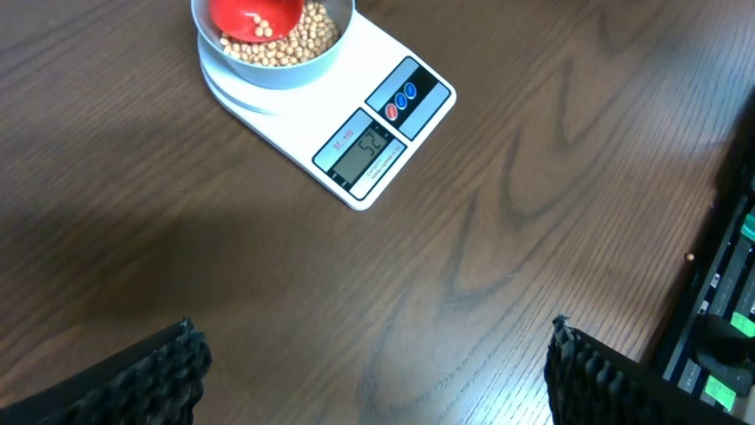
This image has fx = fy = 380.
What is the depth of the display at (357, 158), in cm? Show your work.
Physical size ~ 4.9 cm
Opposite edges: (342, 176), (378, 135)
Apparent size = sqrt((378 - 342)**2 + (176 - 135)**2) = 55 px
Depth = focal length * physical size / apparent size = 380 * 4.9 / 55 = 33.9 cm
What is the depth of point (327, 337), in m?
0.30
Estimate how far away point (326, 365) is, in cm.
29.8
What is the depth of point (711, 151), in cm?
40.0
